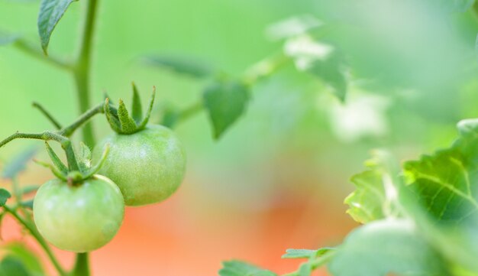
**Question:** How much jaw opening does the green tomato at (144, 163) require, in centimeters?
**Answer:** 5.1 cm

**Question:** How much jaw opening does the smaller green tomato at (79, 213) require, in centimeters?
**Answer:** 4.6 cm

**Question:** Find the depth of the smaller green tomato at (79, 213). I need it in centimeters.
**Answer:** 49.3 cm

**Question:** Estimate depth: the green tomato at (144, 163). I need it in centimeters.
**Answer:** 53.8 cm

